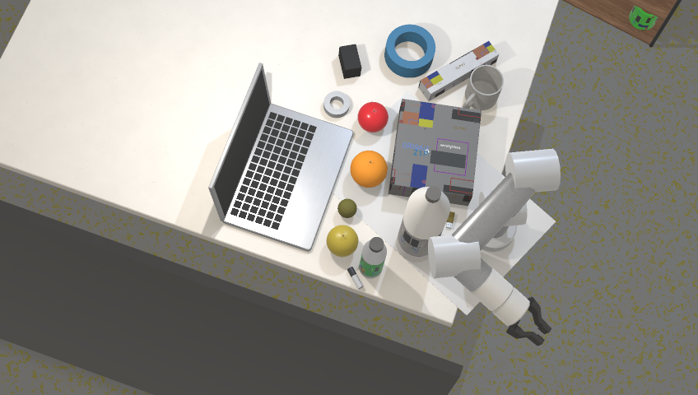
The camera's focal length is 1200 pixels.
Q1. From this vantage point, how far off is the bottle at x=422, y=222?
1) 4.4 ft 2) 7.9 ft 3) 2.5 ft
A1. 2)

Q2. Estimate the distance from the camera to the box at x=435, y=150.
1) 5.5 ft 2) 8.8 ft
A2. 2)

Q3. does the camera sit more than 4.1 ft from the laptop at x=277, y=169
1) Yes 2) No
A3. 1)

Q4. Figure out whether the surface at x=537, y=90 or the surface at x=449, y=269 is nearer the camera.
1) the surface at x=449, y=269 2) the surface at x=537, y=90
A4. 1)

Q5. Can you tell me which is farther away, the surface at x=328, y=95 or the surface at x=644, y=74?
1) the surface at x=644, y=74 2) the surface at x=328, y=95
A5. 1)

